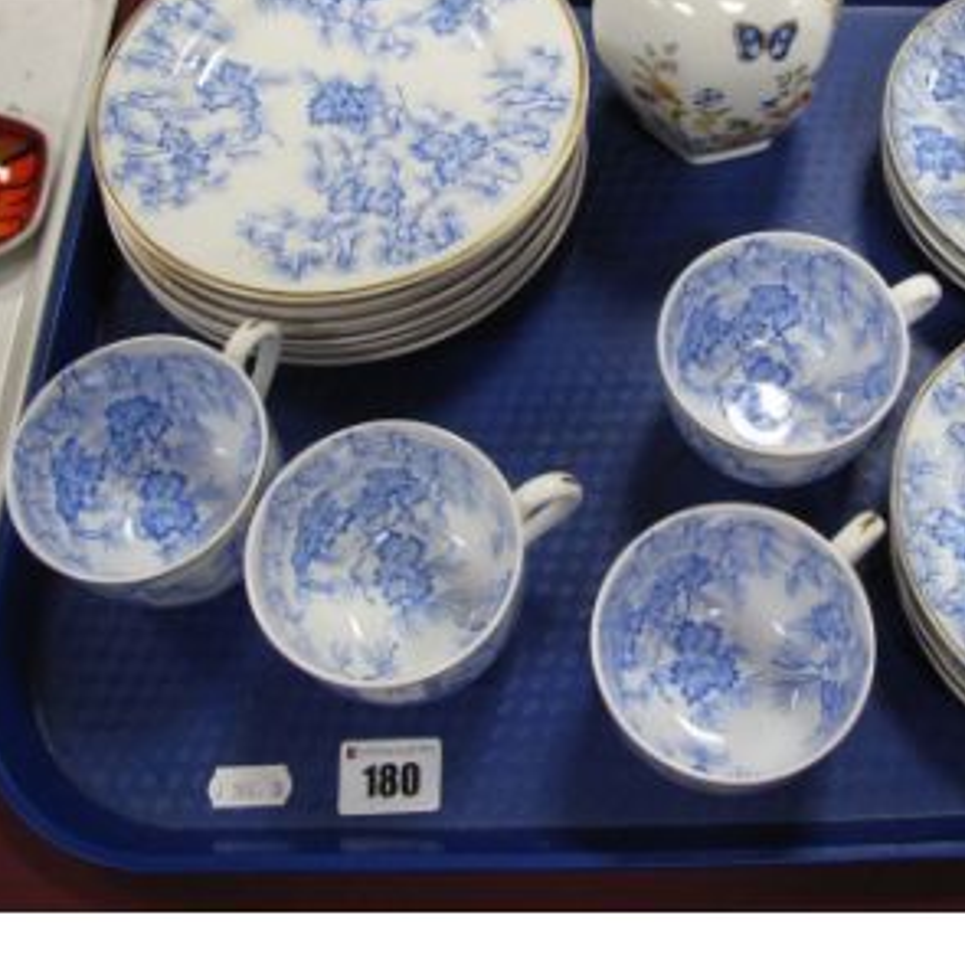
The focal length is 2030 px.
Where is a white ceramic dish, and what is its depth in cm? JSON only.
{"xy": [341, 106], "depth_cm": 67.1}
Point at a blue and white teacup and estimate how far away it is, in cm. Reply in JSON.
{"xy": [397, 561], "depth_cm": 64.1}
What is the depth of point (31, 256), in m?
0.704
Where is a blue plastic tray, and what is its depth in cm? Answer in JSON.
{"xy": [541, 708], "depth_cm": 63.5}
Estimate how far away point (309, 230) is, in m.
0.641
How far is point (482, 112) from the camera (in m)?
0.664
